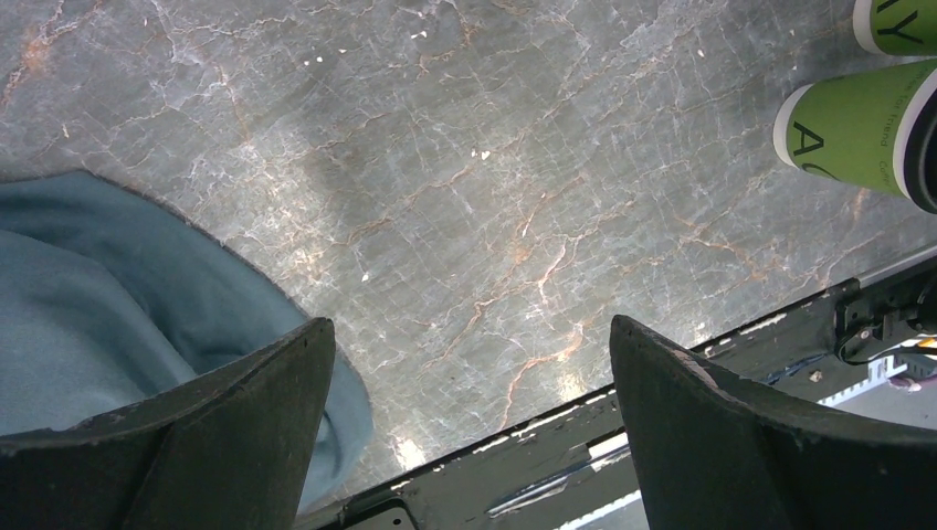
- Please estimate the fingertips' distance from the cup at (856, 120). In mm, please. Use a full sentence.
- Right now, the cup at (856, 120) is 289 millimetres from the gripper tips.
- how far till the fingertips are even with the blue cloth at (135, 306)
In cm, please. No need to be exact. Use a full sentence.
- The forward distance from the fingertips along the tool axis to the blue cloth at (135, 306) is 4 centimetres.
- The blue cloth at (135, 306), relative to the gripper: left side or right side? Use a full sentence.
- Aligning the TCP with the blue cloth at (135, 306) requires a shift to the left.
